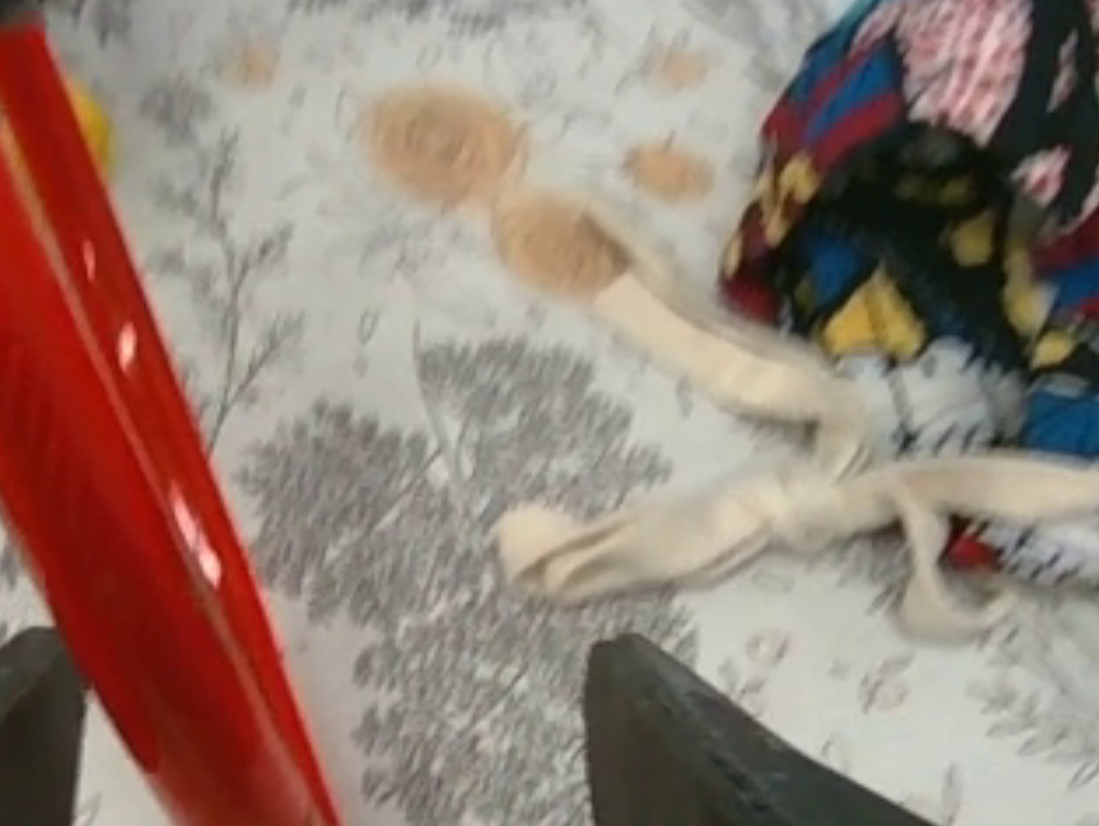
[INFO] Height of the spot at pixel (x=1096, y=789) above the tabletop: 0.0cm
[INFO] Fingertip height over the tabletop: 11.8cm
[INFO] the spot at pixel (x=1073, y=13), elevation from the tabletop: 7.9cm
